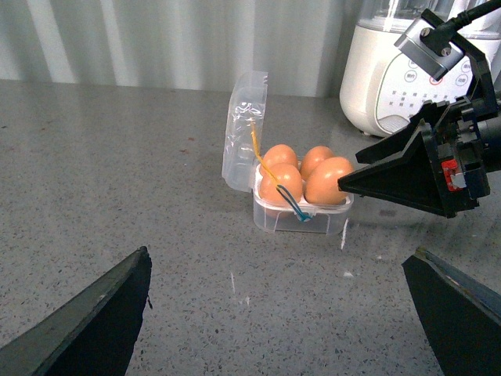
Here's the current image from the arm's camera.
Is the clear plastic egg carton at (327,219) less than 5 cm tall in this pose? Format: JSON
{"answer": true}
